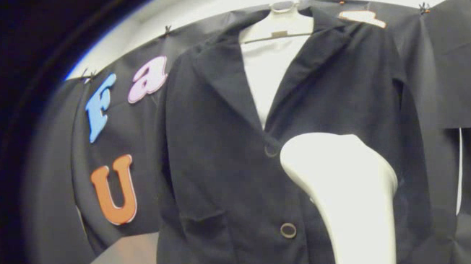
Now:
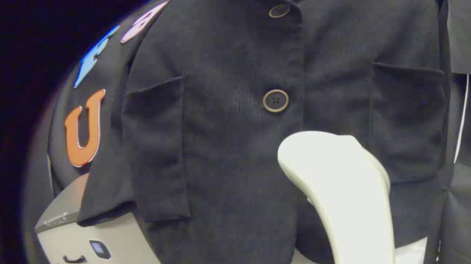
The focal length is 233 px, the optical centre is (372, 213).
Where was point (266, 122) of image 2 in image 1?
[286, 240]
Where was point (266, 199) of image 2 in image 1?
out of view
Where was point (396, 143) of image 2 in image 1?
hidden
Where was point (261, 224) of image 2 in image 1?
out of view
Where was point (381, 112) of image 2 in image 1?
hidden
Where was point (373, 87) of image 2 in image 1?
hidden
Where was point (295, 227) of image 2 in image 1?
out of view
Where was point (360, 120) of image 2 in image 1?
hidden
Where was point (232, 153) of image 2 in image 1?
[268, 259]
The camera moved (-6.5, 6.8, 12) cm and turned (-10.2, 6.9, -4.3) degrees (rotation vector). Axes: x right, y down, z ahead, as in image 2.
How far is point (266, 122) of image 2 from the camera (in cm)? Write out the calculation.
Match in image 1: (286, 240)
Lens distortion: too large to triangulate
Depth by eye ≈ 16.9 cm
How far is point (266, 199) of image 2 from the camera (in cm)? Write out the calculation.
Match in image 1: out of view, so can't triangulate
Depth by eye ≈ 19.1 cm
